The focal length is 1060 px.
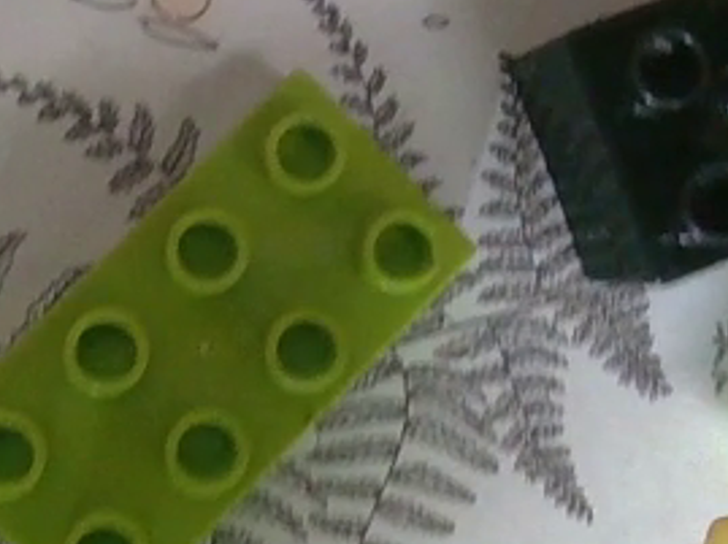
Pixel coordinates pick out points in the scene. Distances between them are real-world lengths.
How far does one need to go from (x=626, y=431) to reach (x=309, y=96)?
0.062 metres

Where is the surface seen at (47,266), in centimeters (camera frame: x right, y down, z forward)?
(-3.9, -0.1, 12.8)

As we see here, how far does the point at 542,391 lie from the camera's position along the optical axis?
143 millimetres

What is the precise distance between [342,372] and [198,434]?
1.8cm

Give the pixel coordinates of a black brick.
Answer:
(704, 115)

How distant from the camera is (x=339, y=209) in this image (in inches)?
4.92

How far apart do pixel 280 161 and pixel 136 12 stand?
0.093 feet

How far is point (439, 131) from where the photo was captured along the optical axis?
0.456ft

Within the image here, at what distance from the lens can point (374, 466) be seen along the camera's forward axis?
138 mm

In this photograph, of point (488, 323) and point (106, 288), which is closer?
point (106, 288)

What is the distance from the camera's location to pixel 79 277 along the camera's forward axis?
12.9cm

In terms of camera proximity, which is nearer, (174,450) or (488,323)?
(174,450)

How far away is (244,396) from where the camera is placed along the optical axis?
0.121 m

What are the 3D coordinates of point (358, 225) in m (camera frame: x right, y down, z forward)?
(-0.001, -0.006, 0.126)

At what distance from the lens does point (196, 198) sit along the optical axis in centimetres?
12.0

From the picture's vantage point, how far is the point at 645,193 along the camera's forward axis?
0.409ft
